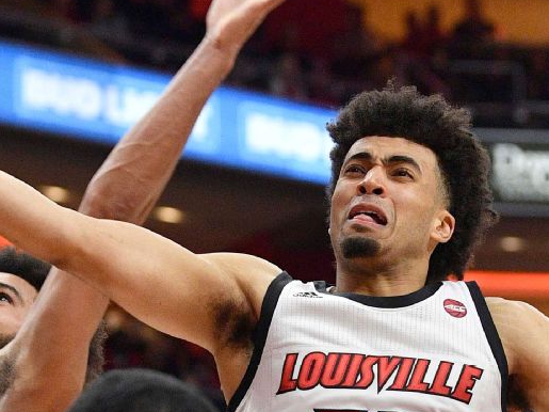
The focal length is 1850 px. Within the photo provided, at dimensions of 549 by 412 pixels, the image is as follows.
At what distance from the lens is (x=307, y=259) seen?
24508mm

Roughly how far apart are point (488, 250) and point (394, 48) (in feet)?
13.3

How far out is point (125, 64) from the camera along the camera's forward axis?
67.7 feet

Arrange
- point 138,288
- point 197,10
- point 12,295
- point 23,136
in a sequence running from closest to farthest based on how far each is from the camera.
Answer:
point 138,288, point 12,295, point 23,136, point 197,10

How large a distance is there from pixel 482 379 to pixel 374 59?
1841cm

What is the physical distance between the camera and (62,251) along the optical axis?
4133 millimetres

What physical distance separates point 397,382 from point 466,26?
2024 centimetres

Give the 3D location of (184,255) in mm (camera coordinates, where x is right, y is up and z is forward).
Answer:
(-209, -116, 4359)

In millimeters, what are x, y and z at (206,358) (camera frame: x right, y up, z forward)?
(-756, -1686, 20639)

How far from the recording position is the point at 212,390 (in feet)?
61.0

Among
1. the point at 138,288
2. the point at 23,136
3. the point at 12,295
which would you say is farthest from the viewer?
the point at 23,136

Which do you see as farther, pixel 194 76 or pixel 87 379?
pixel 87 379

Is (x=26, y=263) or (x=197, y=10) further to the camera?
(x=197, y=10)

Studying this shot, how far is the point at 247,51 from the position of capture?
2203cm

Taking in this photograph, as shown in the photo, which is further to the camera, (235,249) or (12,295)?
(235,249)

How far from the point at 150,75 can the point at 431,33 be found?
16.1ft

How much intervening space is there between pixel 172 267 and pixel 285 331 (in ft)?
1.10

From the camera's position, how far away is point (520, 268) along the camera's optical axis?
26.8 meters

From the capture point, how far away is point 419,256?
15.4 feet

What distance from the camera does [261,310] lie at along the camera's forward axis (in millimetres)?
4503

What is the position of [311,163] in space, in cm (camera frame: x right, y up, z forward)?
(44, 49, 2169)

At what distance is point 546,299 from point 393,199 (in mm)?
23670

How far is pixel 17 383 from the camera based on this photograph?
15.1 ft
